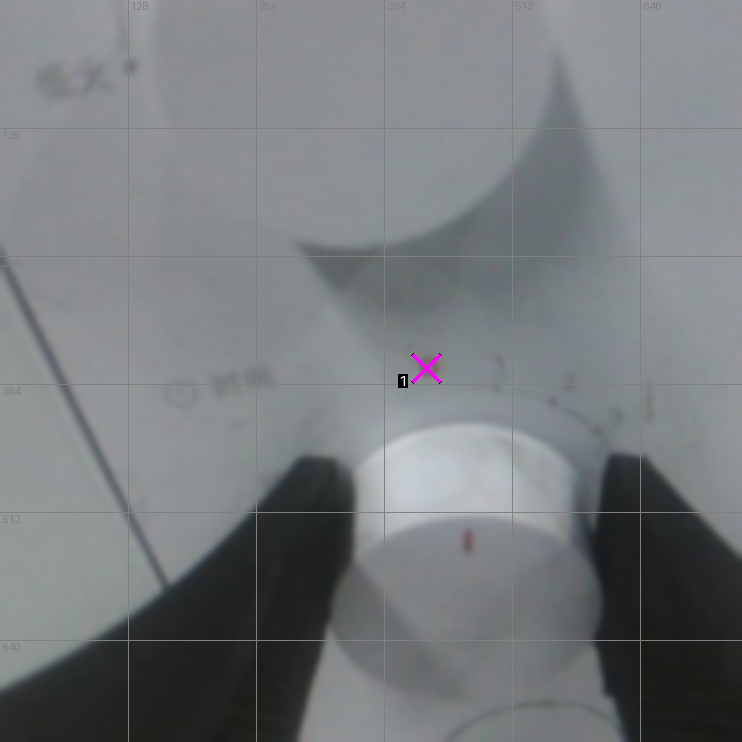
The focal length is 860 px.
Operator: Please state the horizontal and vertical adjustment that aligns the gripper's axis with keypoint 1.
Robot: Jog 0.5 cm to the left and 2.4 cm up.
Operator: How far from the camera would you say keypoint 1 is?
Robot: Its depth is about 11.0 cm.
